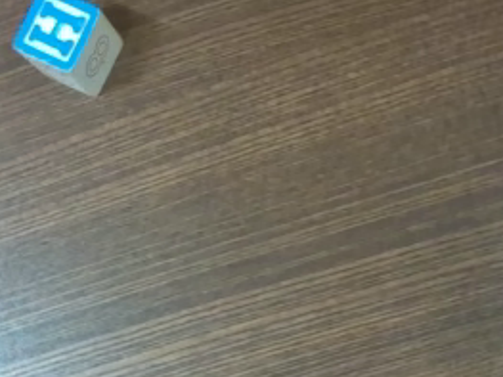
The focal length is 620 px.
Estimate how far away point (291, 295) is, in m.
0.267
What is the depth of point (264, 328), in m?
0.267
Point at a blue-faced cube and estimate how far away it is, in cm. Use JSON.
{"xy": [69, 44], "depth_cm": 25.9}
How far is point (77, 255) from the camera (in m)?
0.281
